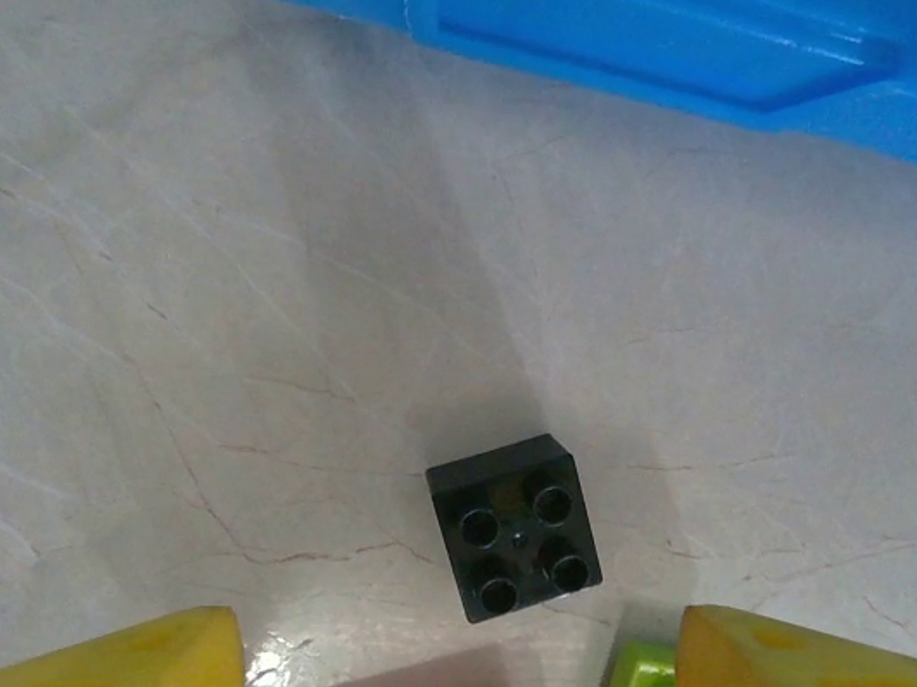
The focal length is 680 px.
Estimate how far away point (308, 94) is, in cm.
14.4
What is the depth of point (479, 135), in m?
0.150
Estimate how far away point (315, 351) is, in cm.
15.3
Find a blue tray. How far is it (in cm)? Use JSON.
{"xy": [688, 42], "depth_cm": 10.8}
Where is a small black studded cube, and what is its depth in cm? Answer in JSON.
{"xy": [515, 527], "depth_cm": 14.8}
